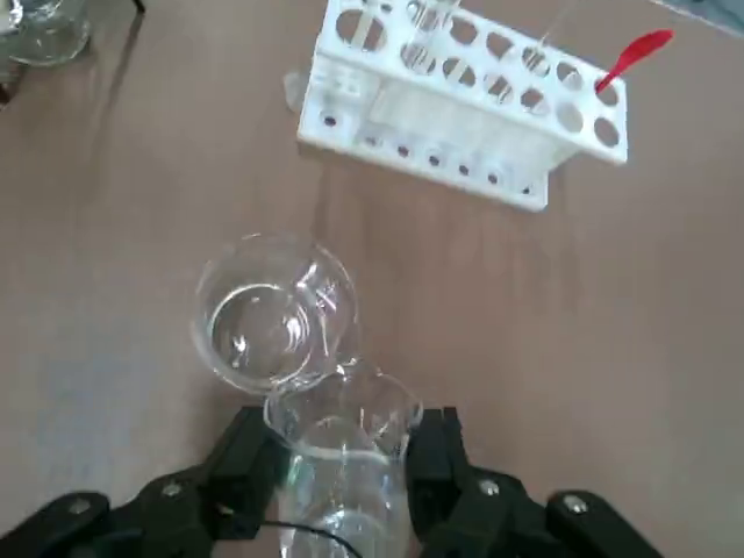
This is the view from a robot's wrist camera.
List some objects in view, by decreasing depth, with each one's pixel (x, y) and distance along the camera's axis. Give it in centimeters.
1. red plastic dropper: [643, 47]; 29.2 cm
2. clear test tube: [430, 19]; 28.1 cm
3. white test tube rack: [483, 107]; 28.0 cm

